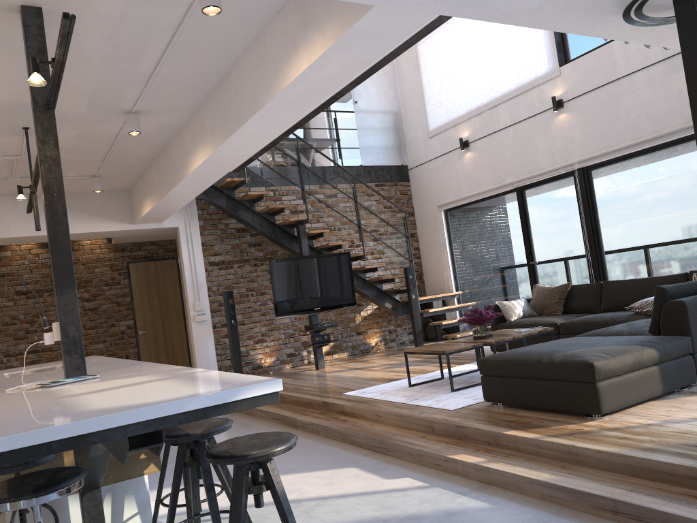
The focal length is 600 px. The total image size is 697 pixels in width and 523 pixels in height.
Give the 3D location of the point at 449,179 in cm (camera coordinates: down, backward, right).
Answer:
(-140, -926, 155)

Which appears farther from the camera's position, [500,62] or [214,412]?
[500,62]

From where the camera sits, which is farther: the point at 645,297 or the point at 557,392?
the point at 645,297

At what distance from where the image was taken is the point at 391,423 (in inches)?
180

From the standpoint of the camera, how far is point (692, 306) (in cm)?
407

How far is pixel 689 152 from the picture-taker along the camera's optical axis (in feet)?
20.3

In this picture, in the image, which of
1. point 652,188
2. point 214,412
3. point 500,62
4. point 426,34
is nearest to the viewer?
point 214,412

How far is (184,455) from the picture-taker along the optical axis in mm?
2766

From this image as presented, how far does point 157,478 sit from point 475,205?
6.10m

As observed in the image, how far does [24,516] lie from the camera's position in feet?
8.84

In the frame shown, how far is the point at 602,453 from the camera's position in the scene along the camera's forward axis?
2964mm

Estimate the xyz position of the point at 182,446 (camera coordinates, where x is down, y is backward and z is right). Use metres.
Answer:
(0.80, -2.77, -0.76)

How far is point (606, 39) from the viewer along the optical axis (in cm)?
440

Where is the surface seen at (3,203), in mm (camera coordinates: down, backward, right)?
(-796, -7120, -4075)

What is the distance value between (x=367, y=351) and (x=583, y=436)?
621cm

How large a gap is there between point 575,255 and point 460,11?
5.56 m

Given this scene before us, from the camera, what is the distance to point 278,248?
880cm

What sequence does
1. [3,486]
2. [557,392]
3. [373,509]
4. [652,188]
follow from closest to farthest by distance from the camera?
[3,486] → [373,509] → [557,392] → [652,188]

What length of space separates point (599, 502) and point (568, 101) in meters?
5.74

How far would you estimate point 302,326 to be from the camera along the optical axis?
887 centimetres

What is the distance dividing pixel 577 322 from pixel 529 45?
376 cm

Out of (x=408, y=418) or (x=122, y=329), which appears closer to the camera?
(x=408, y=418)

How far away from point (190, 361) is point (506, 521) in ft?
25.3
